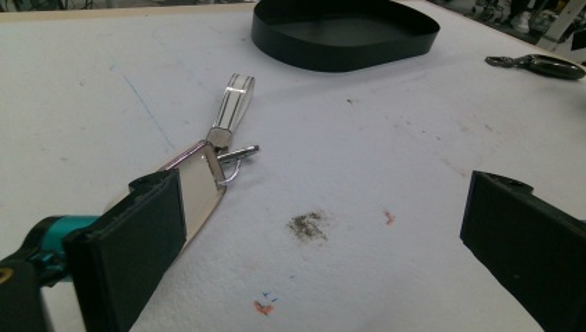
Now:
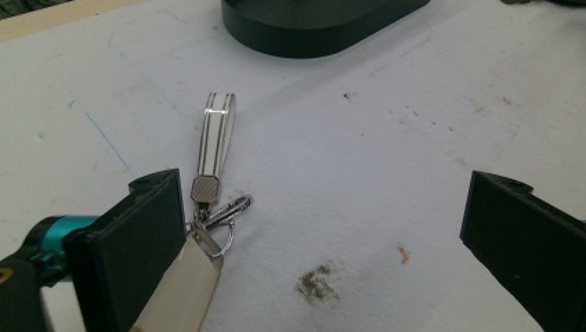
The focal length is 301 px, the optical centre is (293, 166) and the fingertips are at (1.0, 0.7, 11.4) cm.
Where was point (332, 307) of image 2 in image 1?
[319, 245]
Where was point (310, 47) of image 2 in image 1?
[322, 62]
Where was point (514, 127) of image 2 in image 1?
[494, 146]
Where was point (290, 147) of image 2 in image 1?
[296, 126]
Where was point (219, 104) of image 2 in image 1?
[239, 84]
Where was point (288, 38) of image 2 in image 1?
[305, 50]
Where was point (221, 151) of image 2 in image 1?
[237, 116]
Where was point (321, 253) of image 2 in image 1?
[314, 204]
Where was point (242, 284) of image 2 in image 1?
[239, 213]
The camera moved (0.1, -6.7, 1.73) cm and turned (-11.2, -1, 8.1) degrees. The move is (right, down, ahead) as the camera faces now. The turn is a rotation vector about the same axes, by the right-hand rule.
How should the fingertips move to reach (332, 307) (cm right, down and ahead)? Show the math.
Same point in image 1: (319, 245)
Lens distortion: small
With the camera's turn undone = (319, 245) rotated by (11.2, 1, -8.1) degrees = (330, 180)
Parallax in y = 180 - 307 = -127 px
Pixels from centre = 180 - 166 = 14 px
Depth = (focal length * move down - pixels from centre * move ahead) / parallax = (301 * (-6.7) - 14 * 1.73) / (-127) = (-2016.7 - 24.22) / (-127) = -2040.92 / (-127) = 16.1 cm
Right of the camera = (x - centre x) * depth / focal length = (332 - 293) * 16.1 / 301 = 2.1 cm
Down from the camera = (y - centre y) * depth / focal length = (307 - 166) * 16.1 / 301 = 7.5 cm
Offset = (right, down, depth) - fingertips = (2.1, 7.5, 16.1) - (1.0, 0.7, 11.4) = (1.1, 6.8, 4.7) cm
Is that point where the fingertips would close? no
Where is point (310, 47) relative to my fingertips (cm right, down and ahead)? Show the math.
Same point in image 1: (322, 62)
Lens distortion: small
With the camera's turn undone = (322, 62) rotated by (11.2, 1, -8.1) degrees = (309, -14)
Parallax in y = -14 - 47 = -61 px
Pixels from centre = -14 - 166 = -180 px
Depth = (focal length * move down - pixels from centre * move ahead) / parallax = (301 * (-6.7) - (-180) * 1.73) / (-61) = (-2016.7 - (-311.4)) / (-61) = -1705.3 / (-61) = 28.0 cm
Right of the camera = (x - centre x) * depth / focal length = (310 - 293) * 28.0 / 301 = 1.6 cm
Down from the camera = (y - centre y) * depth / focal length = (47 - 166) * 28.0 / 301 = -11.1 cm
Offset = (right, down, depth) - fingertips = (1.6, -11.1, 28.0) - (1.0, 0.7, 11.4) = (0.6, -11.8, 16.6) cm
Is that point where the fingertips would close? no
